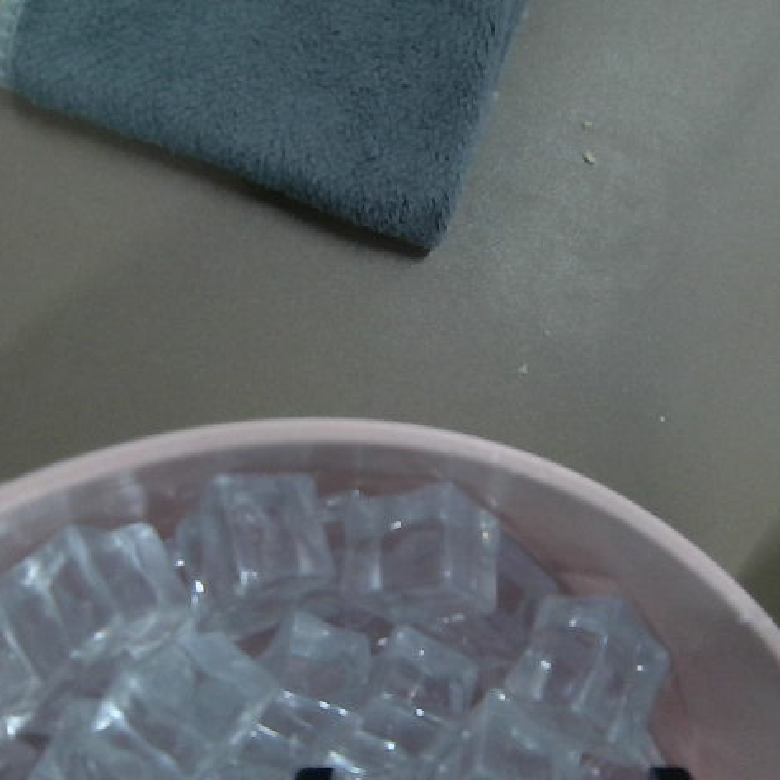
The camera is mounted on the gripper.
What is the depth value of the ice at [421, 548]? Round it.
16 centimetres.

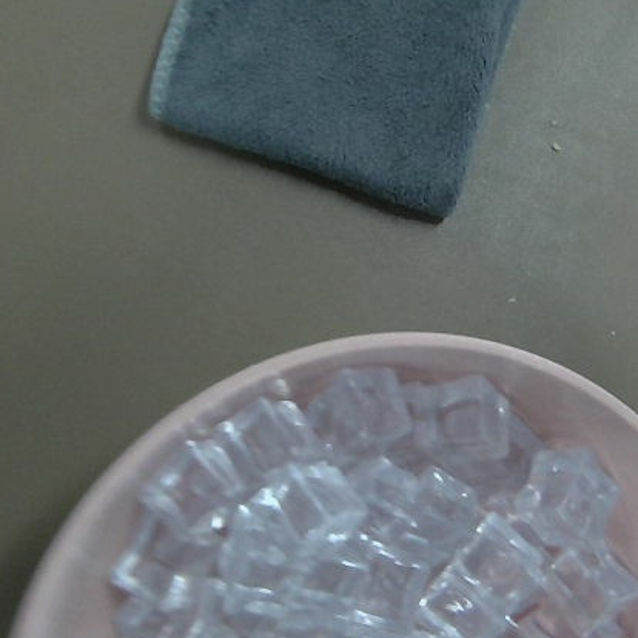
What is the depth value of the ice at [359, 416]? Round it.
22 centimetres.

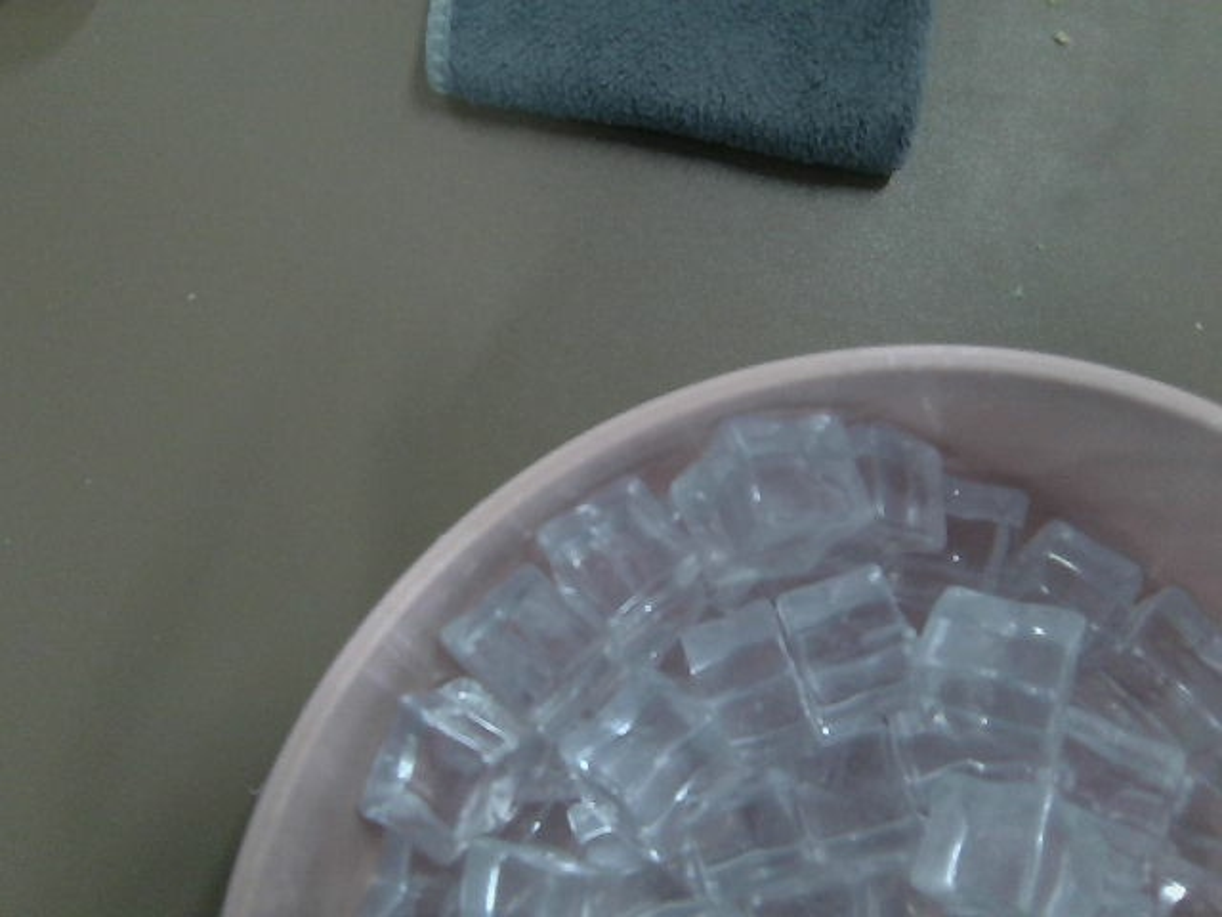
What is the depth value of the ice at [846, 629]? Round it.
17 centimetres.

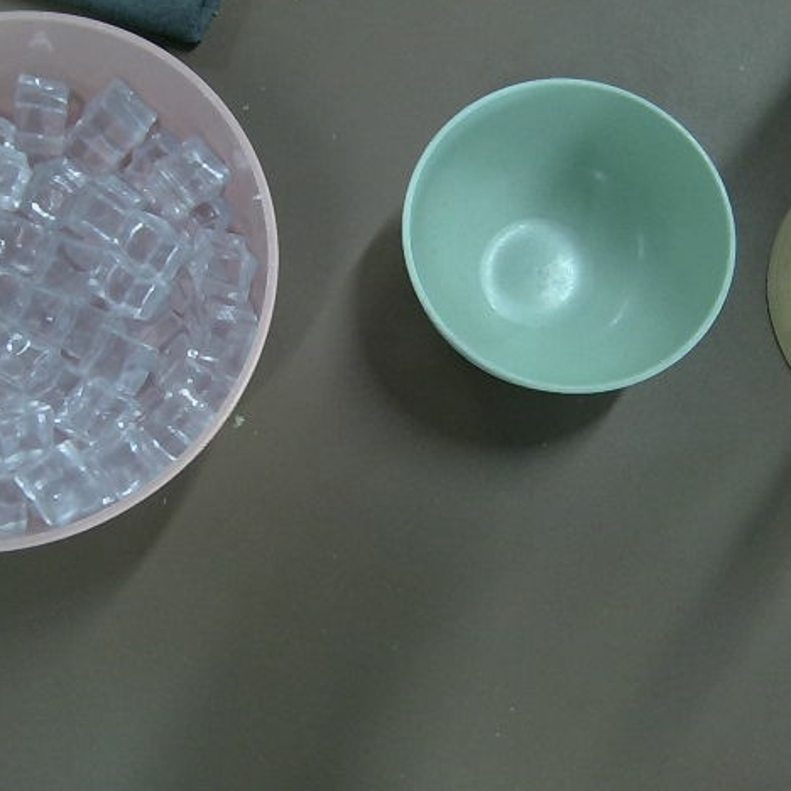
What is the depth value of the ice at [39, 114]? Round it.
32 centimetres.

